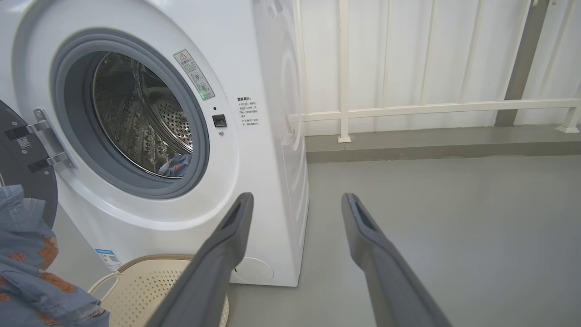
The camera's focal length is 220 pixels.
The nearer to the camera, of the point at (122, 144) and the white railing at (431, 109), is the point at (122, 144).
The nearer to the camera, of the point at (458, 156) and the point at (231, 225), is the point at (231, 225).
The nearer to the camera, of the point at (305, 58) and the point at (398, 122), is the point at (305, 58).
